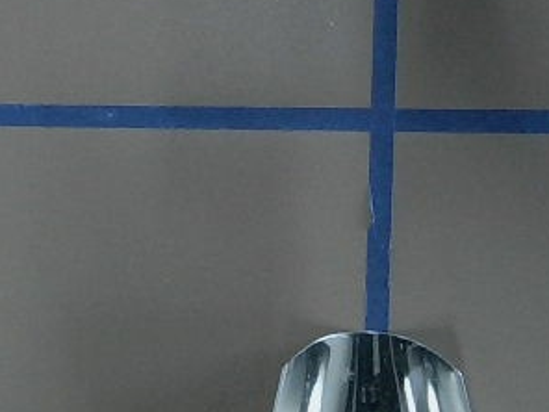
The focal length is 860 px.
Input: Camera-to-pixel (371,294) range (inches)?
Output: 14.2 in
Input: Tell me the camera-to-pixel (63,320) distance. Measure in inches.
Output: 14.7 in
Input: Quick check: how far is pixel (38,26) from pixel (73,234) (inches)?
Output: 3.7 in
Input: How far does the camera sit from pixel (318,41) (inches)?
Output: 14.6 in
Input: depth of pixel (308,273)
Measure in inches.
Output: 14.4 in
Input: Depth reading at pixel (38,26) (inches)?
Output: 15.1 in
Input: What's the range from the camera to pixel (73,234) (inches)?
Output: 14.8 in
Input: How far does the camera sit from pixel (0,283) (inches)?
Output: 14.8 in
